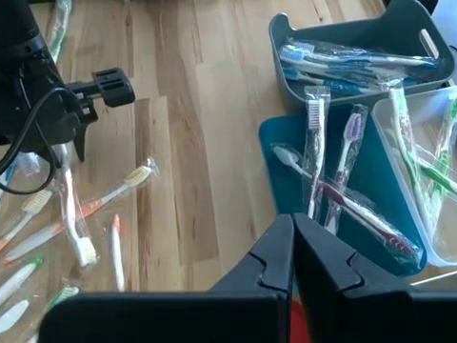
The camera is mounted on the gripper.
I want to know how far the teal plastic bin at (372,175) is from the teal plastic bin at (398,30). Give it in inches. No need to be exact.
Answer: 9 inches
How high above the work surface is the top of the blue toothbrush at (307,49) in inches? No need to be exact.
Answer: 3 inches
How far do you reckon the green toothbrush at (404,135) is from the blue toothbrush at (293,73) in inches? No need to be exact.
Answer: 7 inches
